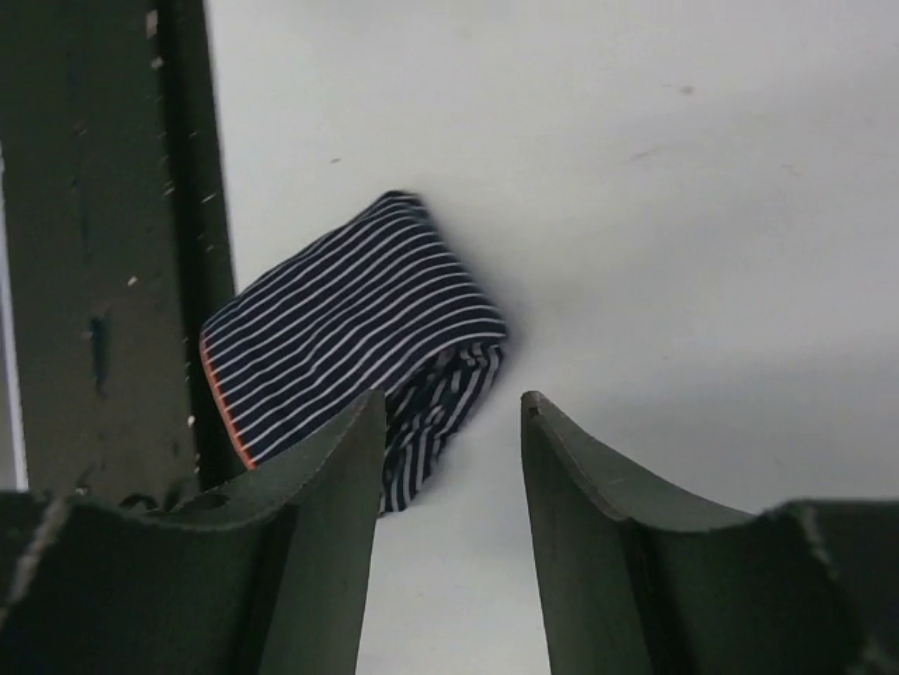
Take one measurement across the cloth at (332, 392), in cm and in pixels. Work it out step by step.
Physical size ≈ 13.3 cm
Opposite edges: (241, 456), (481, 289)
Size in pixels = √((481 − 241)² + (456 − 289)²) = 292 px
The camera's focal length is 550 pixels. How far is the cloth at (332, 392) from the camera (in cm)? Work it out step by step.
Distance = focal length × physical size / size in pixels = 550 × 13.3 / 292 = 25.1 cm
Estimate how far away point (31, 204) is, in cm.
33.6
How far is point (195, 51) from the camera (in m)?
0.324
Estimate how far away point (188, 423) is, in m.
0.309
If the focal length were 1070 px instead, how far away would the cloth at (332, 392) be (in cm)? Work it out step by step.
Distance = focal length × physical size / size in pixels = 1070 × 13.3 / 292 = 48.7 cm
